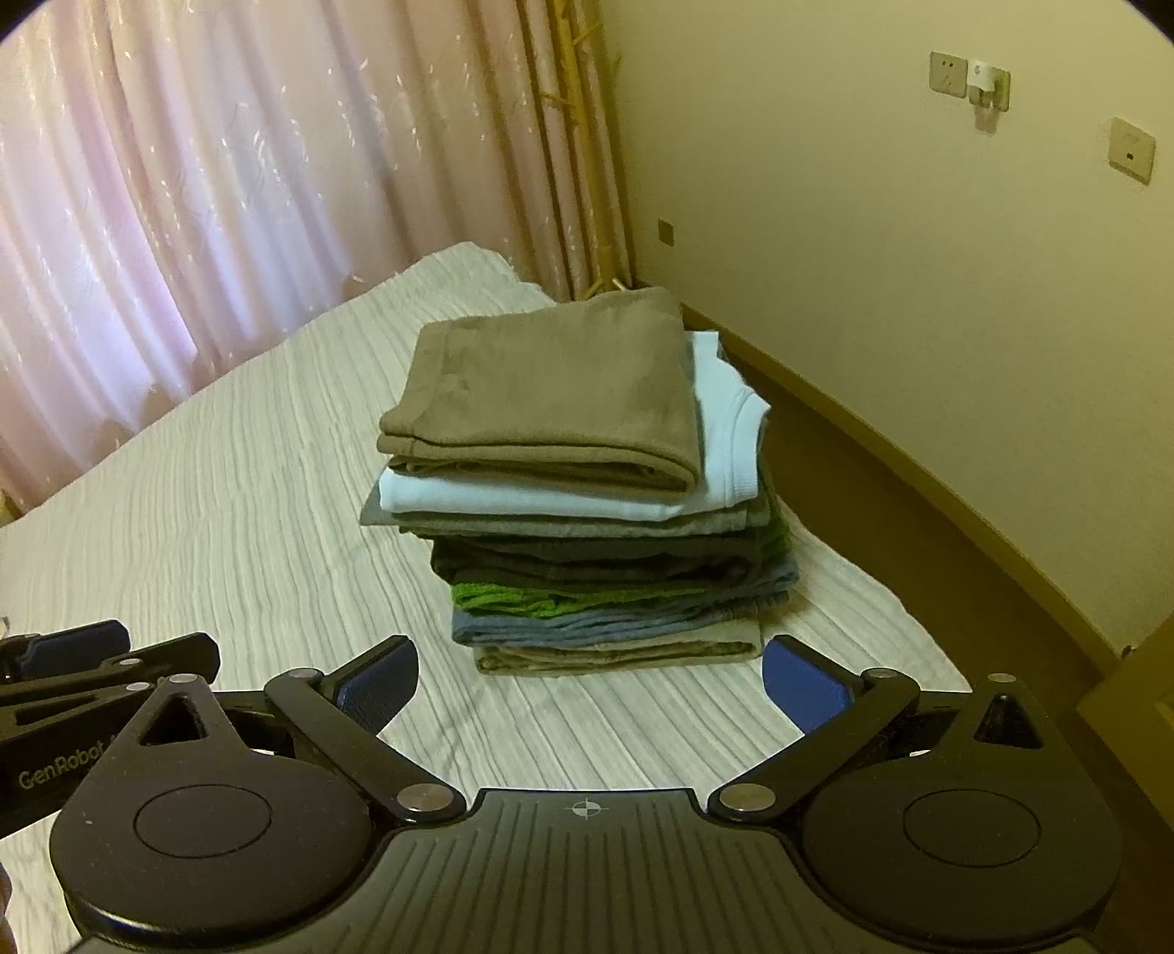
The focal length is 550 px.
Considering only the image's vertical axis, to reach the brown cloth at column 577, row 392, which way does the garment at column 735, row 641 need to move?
up
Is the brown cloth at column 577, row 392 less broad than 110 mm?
no
